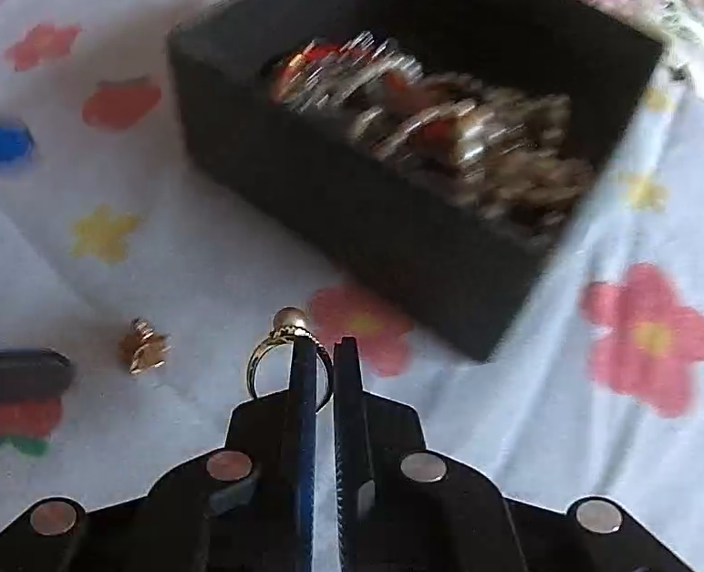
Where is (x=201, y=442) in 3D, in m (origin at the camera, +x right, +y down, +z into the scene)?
(-0.040, 0.043, 0.145)

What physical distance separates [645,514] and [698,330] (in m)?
0.071

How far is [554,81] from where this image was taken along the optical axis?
204 millimetres

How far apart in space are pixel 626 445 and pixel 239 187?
0.149 m

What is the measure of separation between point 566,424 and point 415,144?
0.312 ft

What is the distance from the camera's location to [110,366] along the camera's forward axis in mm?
154

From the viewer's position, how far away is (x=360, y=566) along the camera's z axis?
73 millimetres

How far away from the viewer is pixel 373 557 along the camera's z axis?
0.074 meters

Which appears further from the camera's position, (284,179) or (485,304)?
(284,179)

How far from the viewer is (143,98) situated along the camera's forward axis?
0.713 ft

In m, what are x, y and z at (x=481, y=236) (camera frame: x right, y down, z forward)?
(0.029, -0.011, 0.123)

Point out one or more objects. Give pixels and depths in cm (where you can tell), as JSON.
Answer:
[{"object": "black open box", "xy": [408, 223], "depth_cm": 13.7}, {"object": "pearl", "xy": [286, 346]}]

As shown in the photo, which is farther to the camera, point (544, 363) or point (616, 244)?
point (616, 244)

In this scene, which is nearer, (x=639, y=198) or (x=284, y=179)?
(x=284, y=179)

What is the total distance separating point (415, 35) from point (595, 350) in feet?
0.501

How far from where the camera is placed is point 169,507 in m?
0.073

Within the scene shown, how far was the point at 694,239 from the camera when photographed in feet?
0.635

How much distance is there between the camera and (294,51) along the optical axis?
0.200 m
